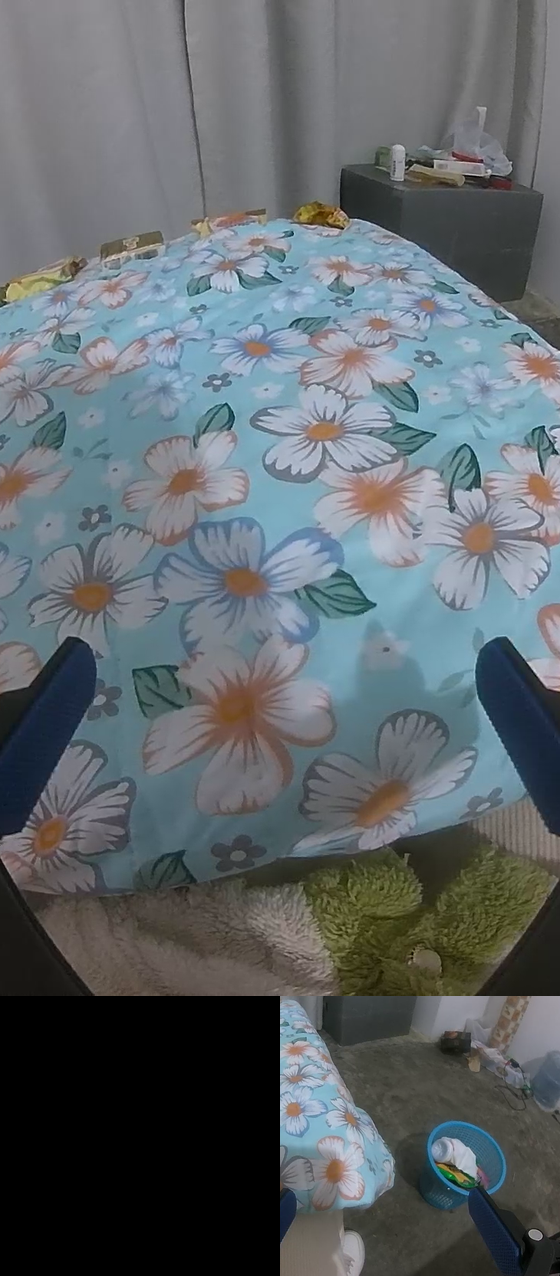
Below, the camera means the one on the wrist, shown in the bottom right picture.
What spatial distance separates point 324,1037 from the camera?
1.21 metres

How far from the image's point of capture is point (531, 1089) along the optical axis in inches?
55.06

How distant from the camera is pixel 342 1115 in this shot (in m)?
0.23

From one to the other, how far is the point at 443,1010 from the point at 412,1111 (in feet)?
3.06

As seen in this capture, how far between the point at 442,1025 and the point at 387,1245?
150.1 cm

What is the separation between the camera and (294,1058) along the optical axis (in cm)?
27.0

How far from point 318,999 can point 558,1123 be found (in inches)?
72.32

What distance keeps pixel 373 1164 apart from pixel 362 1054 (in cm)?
111.7

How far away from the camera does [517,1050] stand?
1507mm

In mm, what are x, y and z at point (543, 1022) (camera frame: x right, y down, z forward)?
(969, -812, 1250)

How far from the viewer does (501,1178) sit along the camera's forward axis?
0.60 meters

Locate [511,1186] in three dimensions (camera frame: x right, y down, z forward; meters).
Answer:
(0.391, 0.207, 0.825)

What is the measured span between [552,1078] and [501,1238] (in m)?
1.54

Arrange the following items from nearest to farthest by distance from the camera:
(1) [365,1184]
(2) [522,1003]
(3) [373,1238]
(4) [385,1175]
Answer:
(1) [365,1184] → (4) [385,1175] → (3) [373,1238] → (2) [522,1003]

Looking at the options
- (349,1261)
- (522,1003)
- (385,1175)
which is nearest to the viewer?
(385,1175)

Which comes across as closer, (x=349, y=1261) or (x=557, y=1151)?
(x=349, y=1261)

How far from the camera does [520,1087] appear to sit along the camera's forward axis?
1.40 m

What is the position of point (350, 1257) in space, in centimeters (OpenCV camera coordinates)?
(-16.5, 31.6, 46.9)

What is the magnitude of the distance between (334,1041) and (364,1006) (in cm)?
30.4

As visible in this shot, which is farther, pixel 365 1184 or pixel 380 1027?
pixel 380 1027

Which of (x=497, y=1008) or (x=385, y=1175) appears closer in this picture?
(x=385, y=1175)

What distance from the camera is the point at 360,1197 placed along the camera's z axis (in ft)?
0.66

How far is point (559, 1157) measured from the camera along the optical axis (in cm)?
107.2
